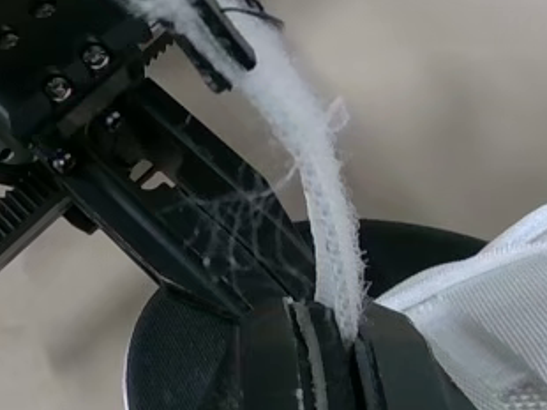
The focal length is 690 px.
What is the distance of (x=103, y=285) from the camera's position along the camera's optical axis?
0.195 m

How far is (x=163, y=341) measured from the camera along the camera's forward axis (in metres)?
0.137

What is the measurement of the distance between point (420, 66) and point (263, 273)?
11.8 cm

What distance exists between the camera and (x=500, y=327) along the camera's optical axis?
0.103 metres

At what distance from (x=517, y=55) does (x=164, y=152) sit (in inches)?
5.04

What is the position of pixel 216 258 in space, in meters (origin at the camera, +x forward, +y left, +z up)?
(0.137, 0.011, -0.011)

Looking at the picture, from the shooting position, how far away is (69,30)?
0.137 m

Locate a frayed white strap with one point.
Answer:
(306, 161)

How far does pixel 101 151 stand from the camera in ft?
0.486

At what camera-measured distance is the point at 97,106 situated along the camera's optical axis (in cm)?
14.3

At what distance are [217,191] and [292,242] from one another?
19 millimetres

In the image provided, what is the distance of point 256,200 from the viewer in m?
0.146

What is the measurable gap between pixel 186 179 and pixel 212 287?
0.029m

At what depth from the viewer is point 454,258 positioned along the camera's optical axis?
147 mm

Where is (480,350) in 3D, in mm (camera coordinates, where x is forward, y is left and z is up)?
(101, -30, -21)

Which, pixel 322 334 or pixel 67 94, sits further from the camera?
pixel 67 94

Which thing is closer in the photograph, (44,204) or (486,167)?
(44,204)

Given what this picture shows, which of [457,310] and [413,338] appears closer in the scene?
[413,338]
